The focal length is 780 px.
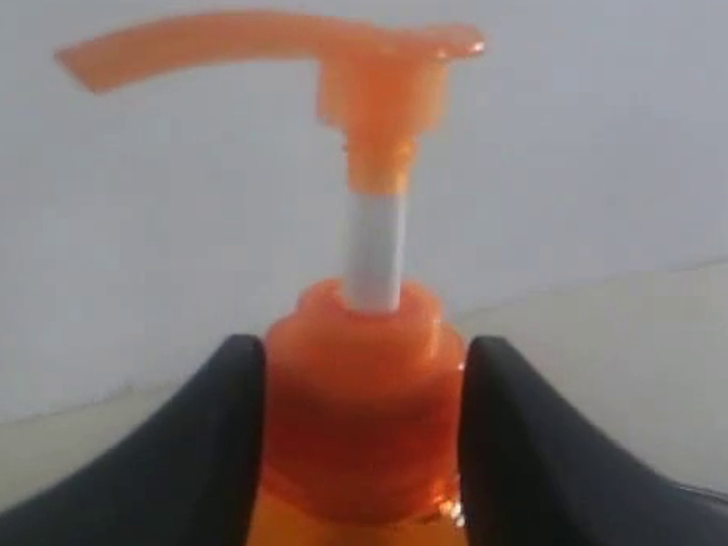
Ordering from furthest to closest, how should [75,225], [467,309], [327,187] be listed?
[467,309] > [327,187] > [75,225]

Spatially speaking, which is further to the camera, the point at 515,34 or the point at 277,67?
the point at 515,34

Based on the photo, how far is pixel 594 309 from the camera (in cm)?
72.4

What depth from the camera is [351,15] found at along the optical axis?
1.597ft

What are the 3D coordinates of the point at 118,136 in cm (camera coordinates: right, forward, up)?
(-14.0, 44.6, 7.8)

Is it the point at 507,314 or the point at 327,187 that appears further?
the point at 507,314

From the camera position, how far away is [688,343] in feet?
2.23

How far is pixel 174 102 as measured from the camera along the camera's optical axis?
455mm

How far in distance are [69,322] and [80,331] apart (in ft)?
0.03

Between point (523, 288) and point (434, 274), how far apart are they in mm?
109

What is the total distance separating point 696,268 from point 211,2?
60.8 cm

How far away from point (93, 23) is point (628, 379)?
1.508ft

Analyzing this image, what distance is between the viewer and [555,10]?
574mm

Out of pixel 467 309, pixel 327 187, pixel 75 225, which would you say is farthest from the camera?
pixel 467 309

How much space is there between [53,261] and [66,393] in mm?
95

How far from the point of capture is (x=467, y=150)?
59.4cm

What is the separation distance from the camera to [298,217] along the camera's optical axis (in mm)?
542

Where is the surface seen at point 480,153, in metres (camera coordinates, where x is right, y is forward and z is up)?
(0.090, 0.602, 0.093)

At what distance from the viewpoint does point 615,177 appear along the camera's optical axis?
0.70 metres

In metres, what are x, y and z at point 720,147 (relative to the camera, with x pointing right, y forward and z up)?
(0.348, 0.760, 0.123)

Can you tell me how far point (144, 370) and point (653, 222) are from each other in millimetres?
495

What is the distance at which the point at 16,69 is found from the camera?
0.40 m

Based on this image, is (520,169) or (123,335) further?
(520,169)
